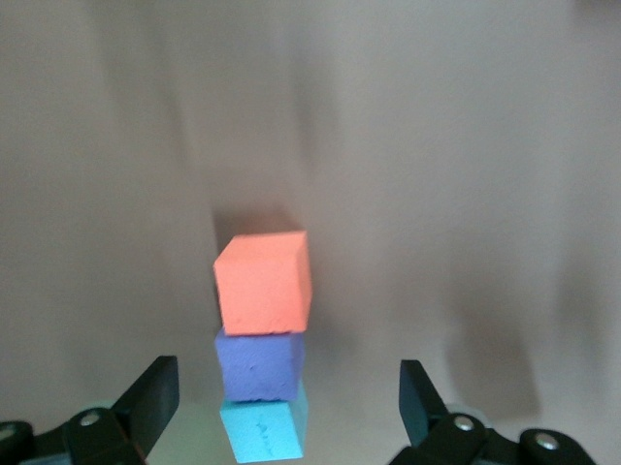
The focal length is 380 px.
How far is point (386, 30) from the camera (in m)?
0.259
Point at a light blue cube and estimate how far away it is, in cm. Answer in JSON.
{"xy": [266, 431], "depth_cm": 31.0}
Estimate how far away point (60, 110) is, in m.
0.298
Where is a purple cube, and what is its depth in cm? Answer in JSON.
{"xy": [262, 365], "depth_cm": 29.1}
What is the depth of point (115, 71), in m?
0.284
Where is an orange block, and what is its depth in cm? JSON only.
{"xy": [262, 270], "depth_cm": 26.4}
